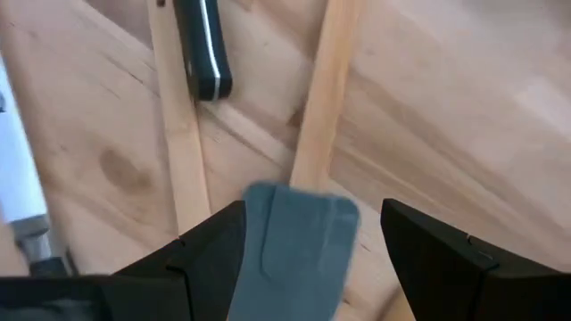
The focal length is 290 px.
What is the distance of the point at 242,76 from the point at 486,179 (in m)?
0.141

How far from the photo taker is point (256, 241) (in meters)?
0.159

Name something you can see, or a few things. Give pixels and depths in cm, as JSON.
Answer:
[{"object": "black-handled knife", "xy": [203, 53], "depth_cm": 13.5}]

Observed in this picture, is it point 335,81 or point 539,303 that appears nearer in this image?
point 539,303

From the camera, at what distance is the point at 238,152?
0.157 m

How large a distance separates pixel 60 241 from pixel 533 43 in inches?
10.90

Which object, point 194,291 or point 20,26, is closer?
point 194,291

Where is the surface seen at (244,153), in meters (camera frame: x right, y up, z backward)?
(-0.026, 0.003, -0.157)

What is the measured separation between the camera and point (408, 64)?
0.148 meters

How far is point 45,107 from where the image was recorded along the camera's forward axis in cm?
15.8

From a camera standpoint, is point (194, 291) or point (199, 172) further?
point (199, 172)

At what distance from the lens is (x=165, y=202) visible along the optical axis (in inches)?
6.40

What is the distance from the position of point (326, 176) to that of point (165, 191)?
0.090 metres

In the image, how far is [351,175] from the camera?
15.6 centimetres

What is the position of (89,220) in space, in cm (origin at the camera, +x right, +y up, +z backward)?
(-11.6, -3.5, -16.5)

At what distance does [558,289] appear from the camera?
0.044m

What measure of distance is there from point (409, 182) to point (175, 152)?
0.420ft

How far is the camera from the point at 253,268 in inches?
6.34
